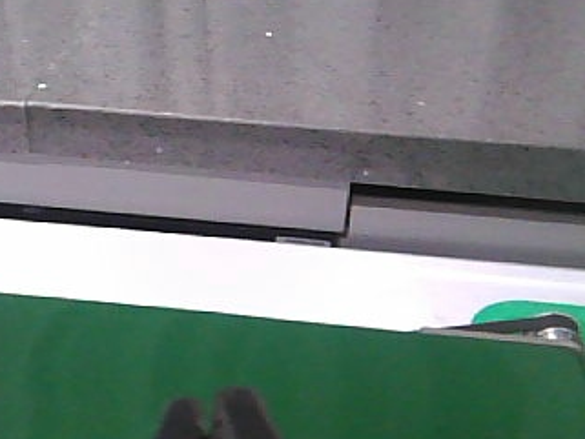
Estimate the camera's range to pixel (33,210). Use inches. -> 25.1 inches
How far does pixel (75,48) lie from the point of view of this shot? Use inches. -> 26.3 inches
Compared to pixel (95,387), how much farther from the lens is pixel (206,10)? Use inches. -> 14.3 inches
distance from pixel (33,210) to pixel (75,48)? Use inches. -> 5.1 inches
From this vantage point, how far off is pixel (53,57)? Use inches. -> 25.5 inches
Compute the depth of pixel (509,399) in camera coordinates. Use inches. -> 16.4 inches
